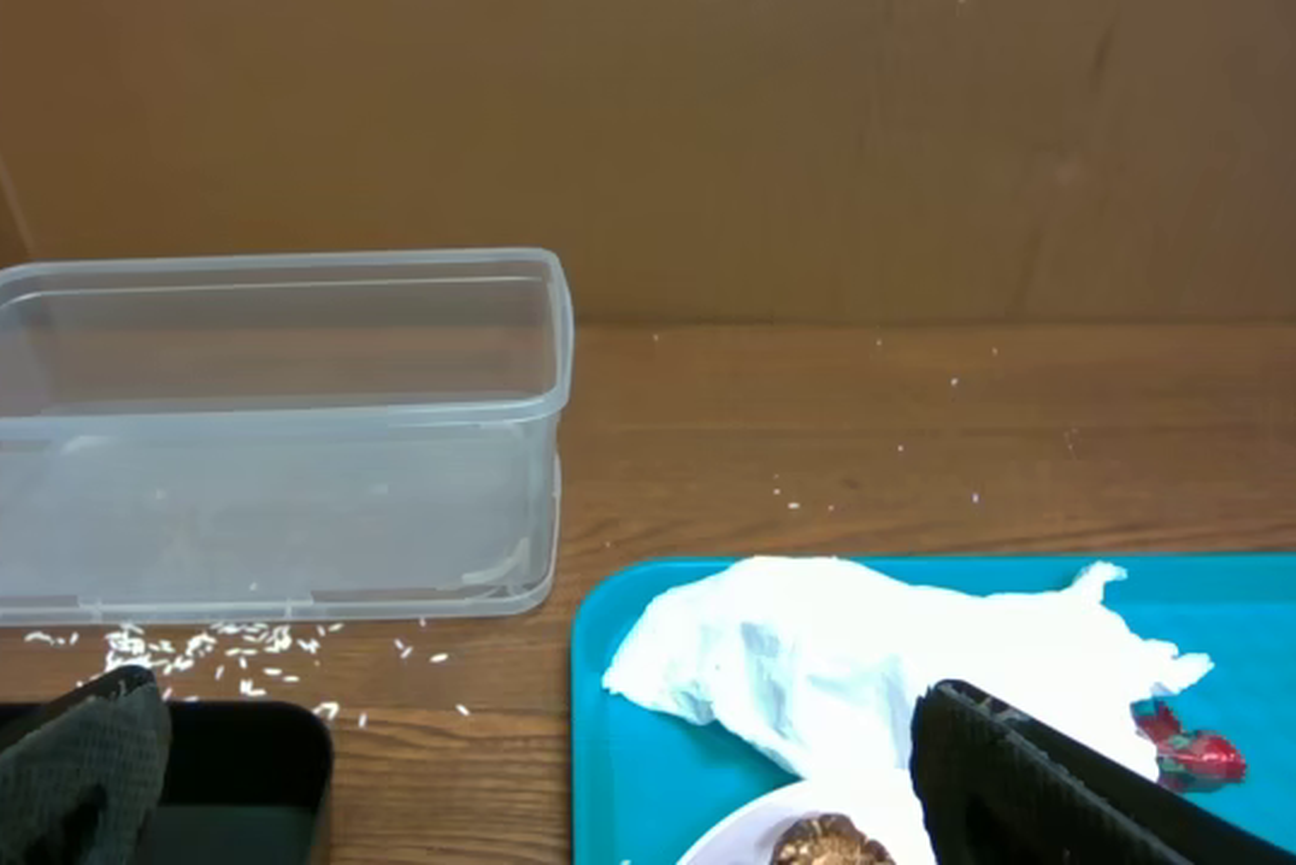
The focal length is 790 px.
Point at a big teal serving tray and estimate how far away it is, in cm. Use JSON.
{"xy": [668, 772], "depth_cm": 26.8}
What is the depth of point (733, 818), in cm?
22.7
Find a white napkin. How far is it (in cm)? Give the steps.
Location: (791, 649)
Edges: (613, 663), (1203, 676)
Apparent size = √((1203 − 613)² + (676 − 663)²) = 590 px
True size ≈ 20.4 cm
Distance = focal length × true size ÷ apparent size = 790 × 20.4 ÷ 590 = 27.3 cm
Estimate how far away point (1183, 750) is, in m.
0.239
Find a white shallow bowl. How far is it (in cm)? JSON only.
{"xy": [875, 801], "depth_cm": 23.9}
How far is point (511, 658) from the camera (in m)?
0.319
